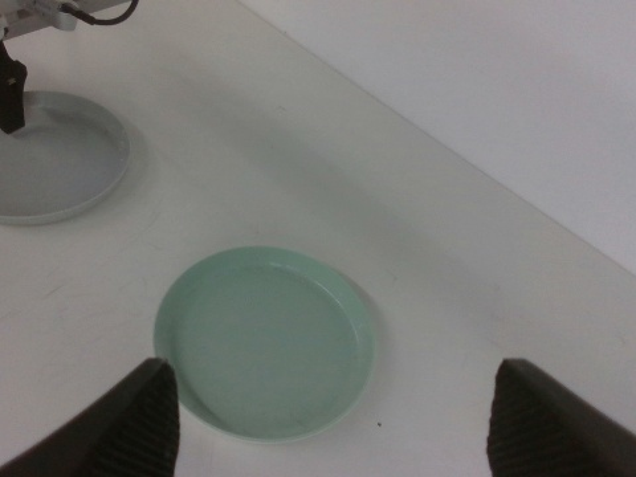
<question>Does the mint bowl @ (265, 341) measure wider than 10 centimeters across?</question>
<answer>yes</answer>
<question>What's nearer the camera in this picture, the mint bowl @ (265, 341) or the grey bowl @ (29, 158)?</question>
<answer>the mint bowl</answer>
